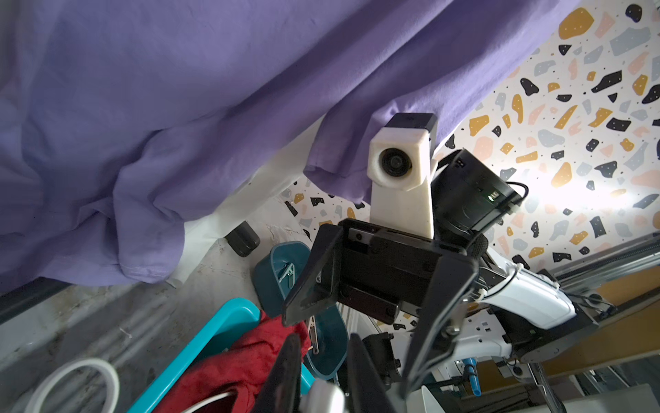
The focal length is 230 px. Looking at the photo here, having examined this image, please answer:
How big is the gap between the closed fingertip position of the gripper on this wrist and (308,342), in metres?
0.220

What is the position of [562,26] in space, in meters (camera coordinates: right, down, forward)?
(0.537, -0.401, 0.526)

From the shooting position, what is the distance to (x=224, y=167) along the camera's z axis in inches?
8.67

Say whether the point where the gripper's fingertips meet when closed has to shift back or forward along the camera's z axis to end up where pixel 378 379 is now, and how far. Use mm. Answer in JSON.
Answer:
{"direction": "back", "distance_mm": 28}

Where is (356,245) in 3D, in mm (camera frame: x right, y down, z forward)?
(25, 23, 189)

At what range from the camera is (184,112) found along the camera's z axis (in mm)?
220

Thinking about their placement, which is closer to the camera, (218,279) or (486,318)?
(218,279)

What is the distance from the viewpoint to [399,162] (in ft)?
0.485

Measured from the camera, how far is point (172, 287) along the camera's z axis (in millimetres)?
317

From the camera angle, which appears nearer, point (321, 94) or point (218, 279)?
point (321, 94)

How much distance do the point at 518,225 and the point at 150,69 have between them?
85.0 centimetres

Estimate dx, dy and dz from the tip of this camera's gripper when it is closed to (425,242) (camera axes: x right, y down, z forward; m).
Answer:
(0.071, -0.032, 0.070)

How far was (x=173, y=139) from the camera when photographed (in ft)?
0.793

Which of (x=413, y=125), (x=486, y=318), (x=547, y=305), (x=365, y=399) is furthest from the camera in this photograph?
(x=486, y=318)

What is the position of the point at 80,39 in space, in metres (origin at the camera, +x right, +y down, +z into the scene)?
(-0.158, -0.107, 0.149)

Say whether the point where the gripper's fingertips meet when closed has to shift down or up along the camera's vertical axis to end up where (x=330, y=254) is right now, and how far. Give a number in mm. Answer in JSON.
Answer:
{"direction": "up", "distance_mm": 23}

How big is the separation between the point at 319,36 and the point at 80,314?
0.337 meters

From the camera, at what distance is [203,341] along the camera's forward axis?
0.216m

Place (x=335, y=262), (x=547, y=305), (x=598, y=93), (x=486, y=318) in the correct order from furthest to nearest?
(x=598, y=93)
(x=486, y=318)
(x=547, y=305)
(x=335, y=262)

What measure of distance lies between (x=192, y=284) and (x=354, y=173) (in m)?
0.289

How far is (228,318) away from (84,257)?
0.148m

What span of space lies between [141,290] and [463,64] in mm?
401

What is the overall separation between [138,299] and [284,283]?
0.271 m

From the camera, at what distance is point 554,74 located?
551mm

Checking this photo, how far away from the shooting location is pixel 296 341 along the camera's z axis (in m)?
0.086

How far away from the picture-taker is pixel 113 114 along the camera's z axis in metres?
0.197

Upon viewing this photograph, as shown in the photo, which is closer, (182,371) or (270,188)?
(182,371)
